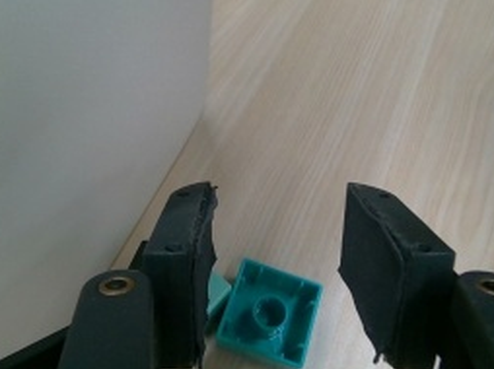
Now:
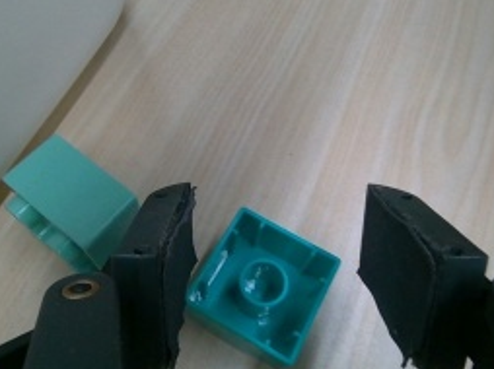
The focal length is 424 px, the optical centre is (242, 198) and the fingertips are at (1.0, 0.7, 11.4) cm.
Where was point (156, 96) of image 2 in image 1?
[225, 184]
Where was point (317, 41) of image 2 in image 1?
[356, 136]
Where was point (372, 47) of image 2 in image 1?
[401, 143]
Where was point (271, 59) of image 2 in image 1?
[318, 151]
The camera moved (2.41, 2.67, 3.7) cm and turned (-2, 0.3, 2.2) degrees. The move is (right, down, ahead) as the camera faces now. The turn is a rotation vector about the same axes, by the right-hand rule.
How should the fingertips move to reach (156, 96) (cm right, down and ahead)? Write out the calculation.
Match in image 1: (225, 184)
Lens distortion: small
With the camera's turn undone = (225, 184) rotated by (2, -0.3, -2.2) degrees = (222, 170)
Shift in y = 170 - 96 = 74 px
Pixels from centre = 170 - 198 = -28 px
Depth = (focal length · move down - pixels from centre · move ahead) / shift = (424 · 2.67 - (-28) · 3.7) / 74 = (1132.08 - (-103.6)) / 74 = 1235.68 / 74 = 16.7 cm
Right of the camera = (x - centre x) · depth / focal length = (156 - 242) · 16.7 / 424 = -3.4 cm
Down from the camera = (y - centre y) · depth / focal length = (96 - 198) · 16.7 / 424 = -4.0 cm
From the fingertips = (right, down, depth) - fingertips = (-3.4, -4.0, 16.7) - (1.0, 0.7, 11.4) = (-4.4, -4.7, 5.3) cm
If I closed now, would that point be between the fingertips? no
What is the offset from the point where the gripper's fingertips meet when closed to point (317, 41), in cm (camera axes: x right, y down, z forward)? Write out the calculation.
Match in image 1: (356, 136)
Lens distortion: small
With the camera's turn undone = (356, 136) rotated by (2, -0.3, -2.2) degrees = (352, 117)
Shift in y = 117 - 41 = 76 px
Pixels from centre = 117 - 198 = -81 px
Depth = (focal length · move down - pixels from centre · move ahead) / shift = (424 · 2.67 - (-81) · 3.7) / 76 = (1132.08 - (-299.7)) / 76 = 1431.78 / 76 = 18.8 cm
Right of the camera = (x - centre x) · depth / focal length = (317 - 242) · 18.8 / 424 = 3.3 cm
Down from the camera = (y - centre y) · depth / focal length = (41 - 198) · 18.8 / 424 = -7.0 cm
From the fingertips = (right, down, depth) - fingertips = (3.3, -7.0, 18.8) - (1.0, 0.7, 11.4) = (2.3, -7.7, 7.4) cm
If I closed now, would that point be between the fingertips? no
